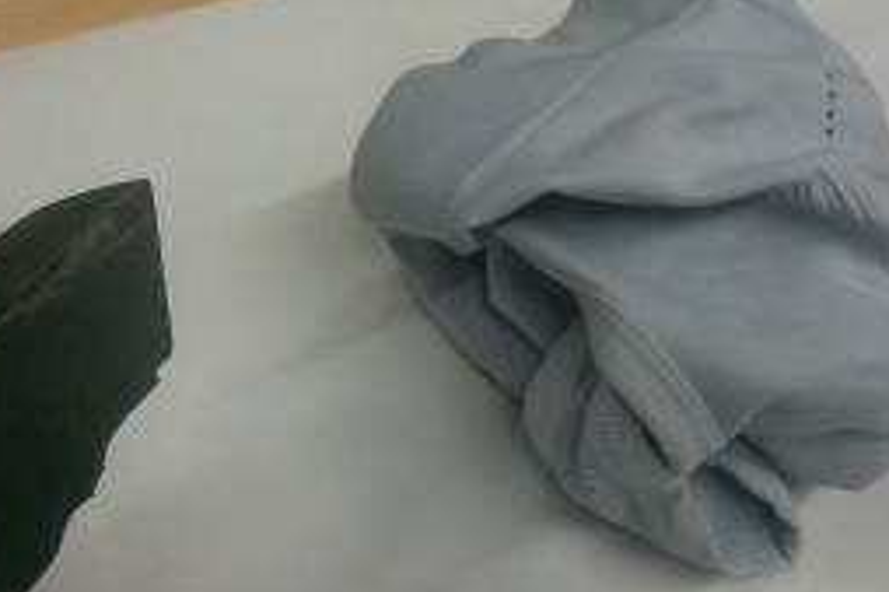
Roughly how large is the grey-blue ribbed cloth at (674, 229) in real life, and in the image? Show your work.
Actual size: about 15.3 cm
Edges: (531, 43), (868, 482)
Size in pixels = sqrt((868 - 531)^2 + (482 - 43)^2) = 553 px
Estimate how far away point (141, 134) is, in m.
0.298
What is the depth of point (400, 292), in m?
0.262
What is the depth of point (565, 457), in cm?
19.9
